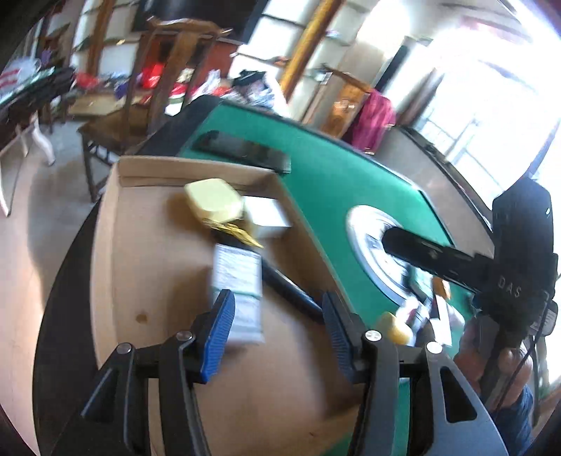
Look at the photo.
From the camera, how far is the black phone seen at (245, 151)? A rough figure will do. 0.36 m, roughly.
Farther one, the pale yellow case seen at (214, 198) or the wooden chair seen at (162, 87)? The wooden chair is further away.
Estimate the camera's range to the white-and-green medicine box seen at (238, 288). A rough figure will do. Estimated at 0.16 m.
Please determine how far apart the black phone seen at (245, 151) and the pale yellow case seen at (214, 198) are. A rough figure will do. My estimate is 0.18 m.
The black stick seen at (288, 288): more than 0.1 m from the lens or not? Yes.
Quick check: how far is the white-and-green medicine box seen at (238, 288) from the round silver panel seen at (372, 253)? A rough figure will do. That's roughly 0.26 m.
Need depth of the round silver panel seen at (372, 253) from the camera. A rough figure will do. It's 0.33 m away.
